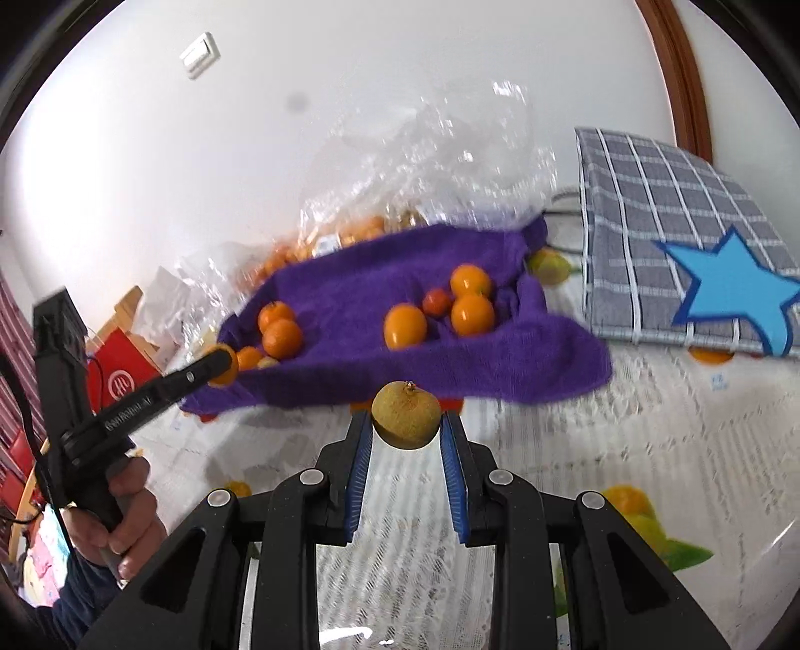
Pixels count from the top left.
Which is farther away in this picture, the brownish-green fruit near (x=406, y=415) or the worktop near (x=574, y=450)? The worktop
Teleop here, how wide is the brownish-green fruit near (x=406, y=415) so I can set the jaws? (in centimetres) 2.8 cm
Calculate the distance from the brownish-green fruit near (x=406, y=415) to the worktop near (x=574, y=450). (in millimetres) 96 mm
